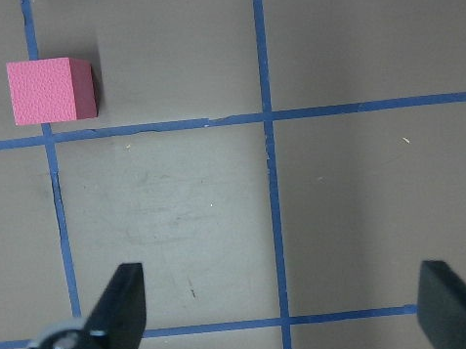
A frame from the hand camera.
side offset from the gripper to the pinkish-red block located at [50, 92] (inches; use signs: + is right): -8
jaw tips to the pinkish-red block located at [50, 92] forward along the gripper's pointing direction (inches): 11
